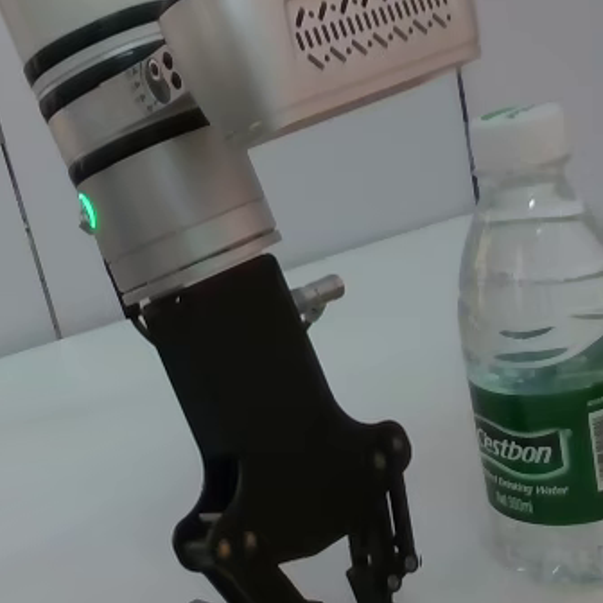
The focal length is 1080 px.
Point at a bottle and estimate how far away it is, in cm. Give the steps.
Position in the image: (542, 318)
Edge pixels: (519, 107), (574, 580)
Span in the image = √((574 - 519)² + (580 - 107)²) = 476 px
True span ≈ 17.5 cm
Distance = focal length · true span / span in the image = 1080 · 17.5 / 476 = 39.7 cm
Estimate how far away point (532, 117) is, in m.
0.367
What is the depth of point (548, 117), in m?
0.367
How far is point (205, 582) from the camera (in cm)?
47.9
